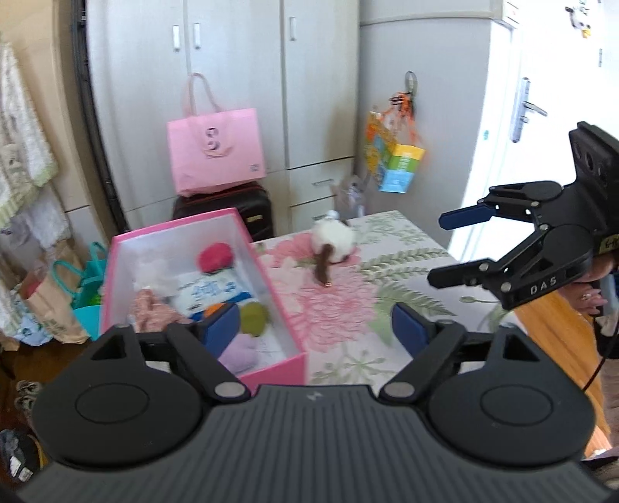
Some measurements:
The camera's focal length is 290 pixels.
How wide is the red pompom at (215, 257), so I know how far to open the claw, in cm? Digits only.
4.2
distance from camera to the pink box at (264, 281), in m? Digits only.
0.339
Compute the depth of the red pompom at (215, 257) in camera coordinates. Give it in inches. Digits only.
17.1
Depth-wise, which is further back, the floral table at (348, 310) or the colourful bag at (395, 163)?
colourful bag
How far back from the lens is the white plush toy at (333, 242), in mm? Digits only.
472
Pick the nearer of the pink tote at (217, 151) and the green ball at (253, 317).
green ball
